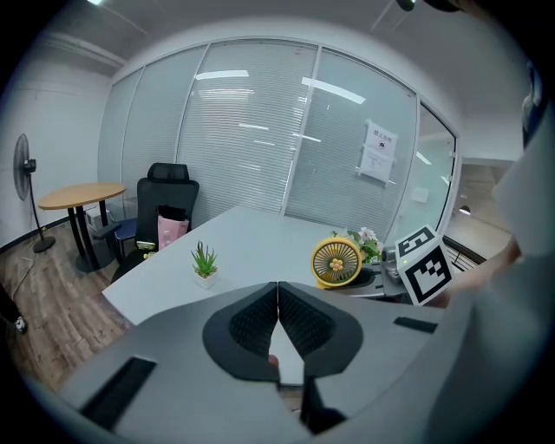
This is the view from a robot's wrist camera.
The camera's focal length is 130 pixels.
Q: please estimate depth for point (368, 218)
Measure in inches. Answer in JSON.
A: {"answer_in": 41.2}
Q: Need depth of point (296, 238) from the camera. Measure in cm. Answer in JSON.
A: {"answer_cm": 70.3}
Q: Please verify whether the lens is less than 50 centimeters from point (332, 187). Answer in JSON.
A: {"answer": false}
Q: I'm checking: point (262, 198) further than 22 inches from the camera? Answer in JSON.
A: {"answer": true}
